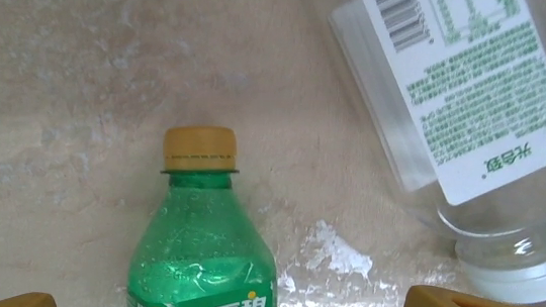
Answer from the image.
Is the white label at (450, 64) inside the sphere of radius 18 cm centered on the gripper fingertips? Yes or no?

Yes

Vertical direction only, in the image: which way is the white label at (450, 64) from the green bottle at (202, 306), up or down?

Up

If the white label at (450, 64) were picked up and set down at the green bottle at (202, 306), which way would it have moved across the image: left or right?

Left

